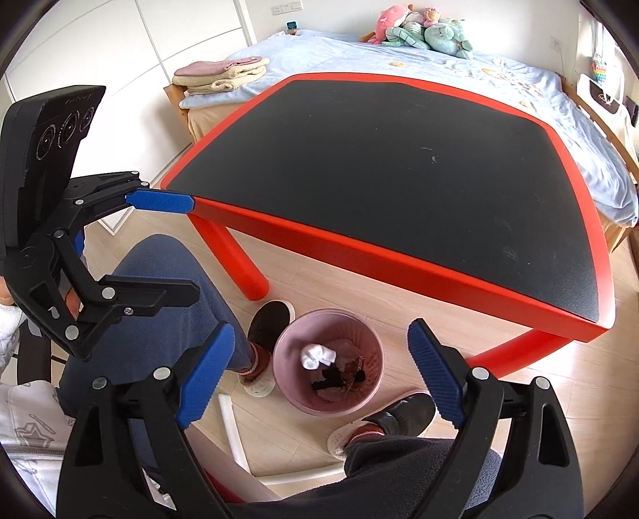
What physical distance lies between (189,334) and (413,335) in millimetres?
259

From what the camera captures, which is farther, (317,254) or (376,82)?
(376,82)

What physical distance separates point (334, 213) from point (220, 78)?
86.8cm

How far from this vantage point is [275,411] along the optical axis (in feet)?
1.823

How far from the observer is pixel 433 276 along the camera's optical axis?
0.202m

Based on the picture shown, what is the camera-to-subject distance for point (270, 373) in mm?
568

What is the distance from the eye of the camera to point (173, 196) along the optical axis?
171 mm

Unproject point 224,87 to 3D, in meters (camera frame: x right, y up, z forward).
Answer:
(-0.356, 0.644, 0.710)

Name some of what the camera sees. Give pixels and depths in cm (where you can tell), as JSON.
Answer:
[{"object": "red table leg", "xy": [234, 260], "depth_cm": 57.8}, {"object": "crumpled white tissue", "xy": [317, 356], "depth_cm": 49.6}, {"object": "pink ribbed bin", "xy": [371, 355]}]

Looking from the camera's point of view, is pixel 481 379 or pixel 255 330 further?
pixel 255 330

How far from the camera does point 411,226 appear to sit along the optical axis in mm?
227

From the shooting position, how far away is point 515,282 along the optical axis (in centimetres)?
17.6

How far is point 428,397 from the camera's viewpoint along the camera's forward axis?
1.589 ft

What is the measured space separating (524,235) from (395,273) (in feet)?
0.519

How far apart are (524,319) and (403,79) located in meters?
0.565

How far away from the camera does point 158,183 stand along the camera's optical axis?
4.151 ft

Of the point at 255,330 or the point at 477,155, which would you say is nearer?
the point at 477,155

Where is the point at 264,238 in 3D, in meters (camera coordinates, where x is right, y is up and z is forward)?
(-0.067, 0.025, 0.296)
